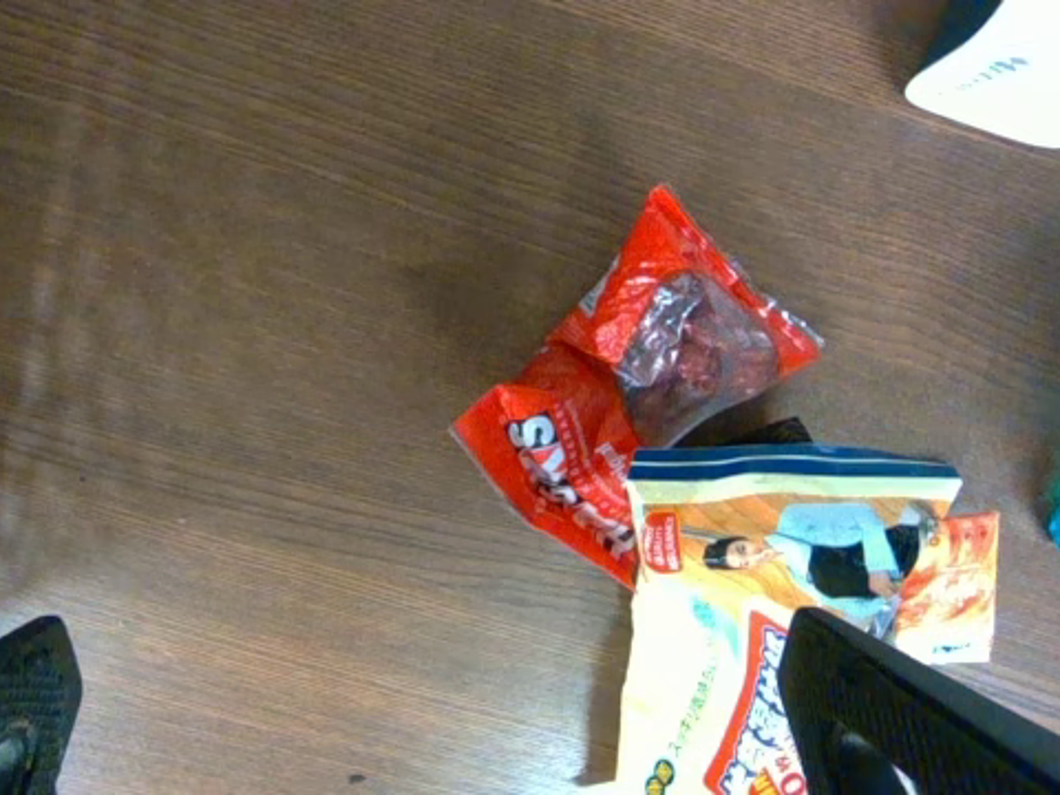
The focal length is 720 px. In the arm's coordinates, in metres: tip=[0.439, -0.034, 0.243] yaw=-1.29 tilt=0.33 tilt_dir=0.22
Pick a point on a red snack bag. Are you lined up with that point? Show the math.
Red snack bag: at (676, 343)
Where the gripper would land: (420, 403)
Gap right in the image: about 0.110 m
Gap up in the image: about 0.032 m
Image right, in the arm's axes = (cos(yaw), sin(yaw)) = (cos(-1.29), sin(-1.29)) = (0.277, -0.961)
Image up, in the arm's axes = (-sin(yaw), cos(yaw)) = (0.961, 0.277)
Move = gap right * image right + gap up * image up = 0.110 * (0.277, -0.961) + 0.032 * (0.961, 0.277) = (0.061, -0.097) m
Target = tip + move = (0.439, -0.034) + (0.061, -0.097) = (0.500, -0.131) m
Length of the move = sqrt(0.061^2 + (-0.097)^2) = 0.115 m
Lined up (within 0.02 m)? 0.115 >= 0.02, so no
